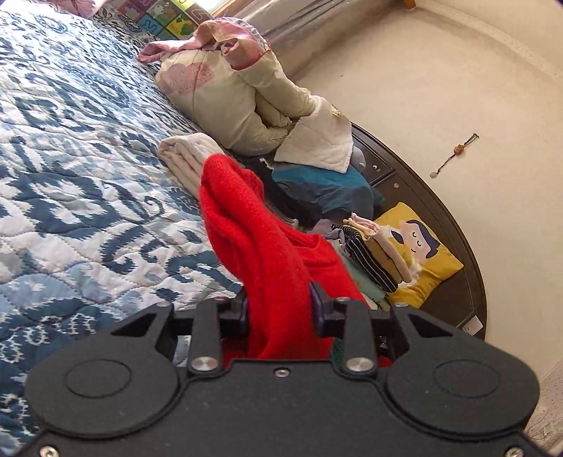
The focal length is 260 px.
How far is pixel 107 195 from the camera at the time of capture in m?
0.29

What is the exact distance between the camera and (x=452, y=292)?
867mm

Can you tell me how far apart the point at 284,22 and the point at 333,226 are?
1583 millimetres

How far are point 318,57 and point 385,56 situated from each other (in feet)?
1.90

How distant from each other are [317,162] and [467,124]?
0.95 metres

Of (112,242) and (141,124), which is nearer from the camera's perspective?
(112,242)

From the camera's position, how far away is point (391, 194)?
1.16 metres

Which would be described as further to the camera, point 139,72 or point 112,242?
point 139,72

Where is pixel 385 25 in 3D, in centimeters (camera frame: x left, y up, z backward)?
(-86.1, 168.8, -159.1)

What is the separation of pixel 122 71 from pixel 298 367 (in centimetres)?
92.5

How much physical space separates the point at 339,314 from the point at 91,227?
27.1 cm

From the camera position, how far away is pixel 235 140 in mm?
889

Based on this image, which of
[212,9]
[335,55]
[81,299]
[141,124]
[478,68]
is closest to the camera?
[81,299]

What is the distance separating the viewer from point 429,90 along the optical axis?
1280 mm

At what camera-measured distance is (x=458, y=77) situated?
3.896ft

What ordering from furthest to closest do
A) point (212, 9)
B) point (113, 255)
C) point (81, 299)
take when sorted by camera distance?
point (212, 9), point (113, 255), point (81, 299)

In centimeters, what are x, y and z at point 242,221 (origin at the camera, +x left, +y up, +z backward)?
(1.9, 0.2, -12.1)

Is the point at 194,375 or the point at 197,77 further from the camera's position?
the point at 197,77

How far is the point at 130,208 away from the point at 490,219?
134.9 centimetres

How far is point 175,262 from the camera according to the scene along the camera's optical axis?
0.32m

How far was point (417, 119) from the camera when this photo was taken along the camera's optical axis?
4.214ft

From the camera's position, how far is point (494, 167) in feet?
3.24

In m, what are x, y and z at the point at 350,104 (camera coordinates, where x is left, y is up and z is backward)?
(-0.448, 0.803, -1.557)
